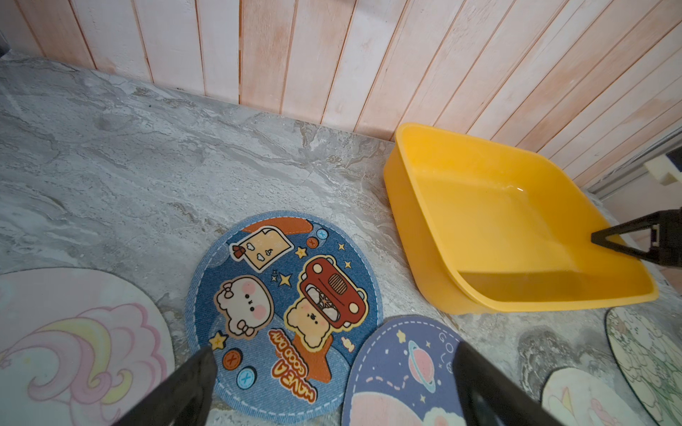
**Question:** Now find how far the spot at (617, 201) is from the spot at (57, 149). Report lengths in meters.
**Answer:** 1.064 meters

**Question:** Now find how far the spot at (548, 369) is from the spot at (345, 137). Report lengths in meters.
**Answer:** 0.383 meters

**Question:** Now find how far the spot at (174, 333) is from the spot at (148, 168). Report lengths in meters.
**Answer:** 0.167 meters

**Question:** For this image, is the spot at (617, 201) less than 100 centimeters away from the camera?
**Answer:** Yes

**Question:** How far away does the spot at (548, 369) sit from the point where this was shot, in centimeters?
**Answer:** 27.6 centimeters

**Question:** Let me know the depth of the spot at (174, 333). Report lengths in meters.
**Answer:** 0.180 meters

